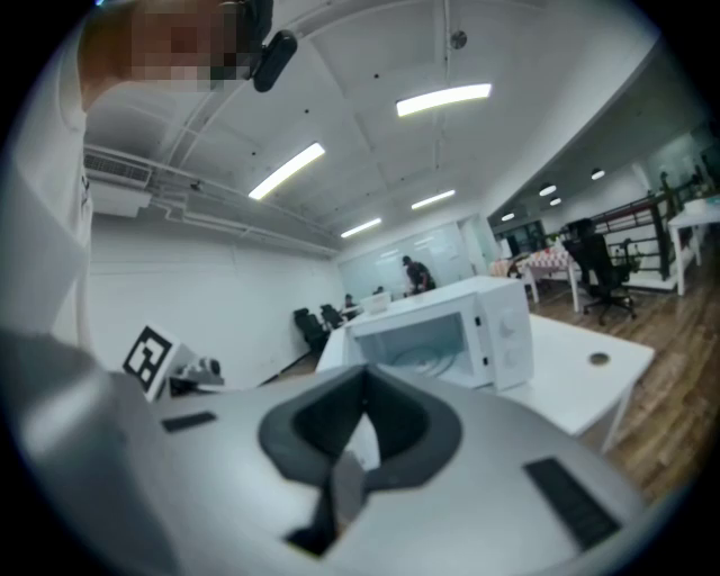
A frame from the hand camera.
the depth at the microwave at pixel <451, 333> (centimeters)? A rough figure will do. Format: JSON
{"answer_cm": 53}
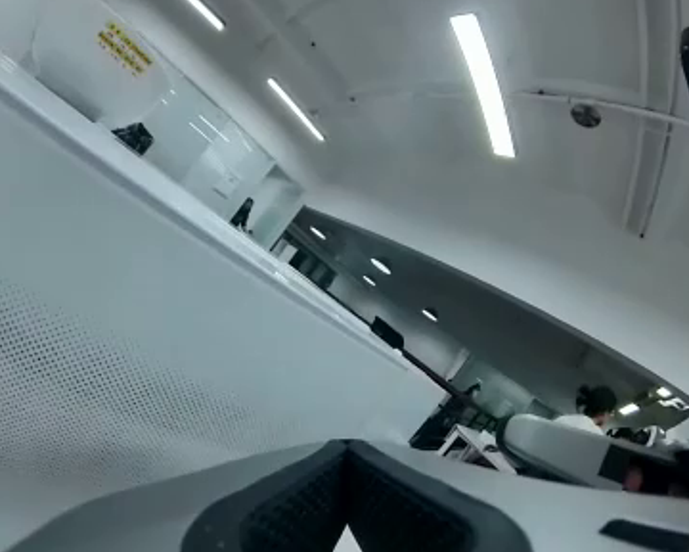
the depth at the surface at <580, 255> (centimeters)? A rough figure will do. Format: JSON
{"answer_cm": 257}
